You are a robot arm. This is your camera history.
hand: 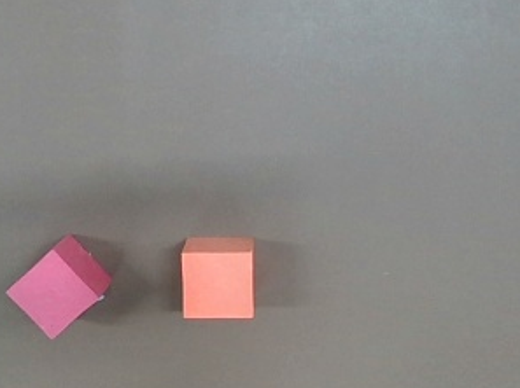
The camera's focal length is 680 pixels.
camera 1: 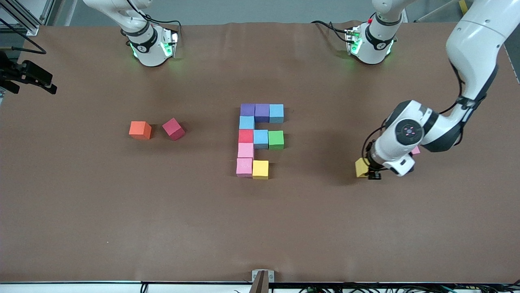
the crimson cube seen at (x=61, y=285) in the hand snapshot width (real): 7.6 cm
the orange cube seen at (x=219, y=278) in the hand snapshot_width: 6.4 cm
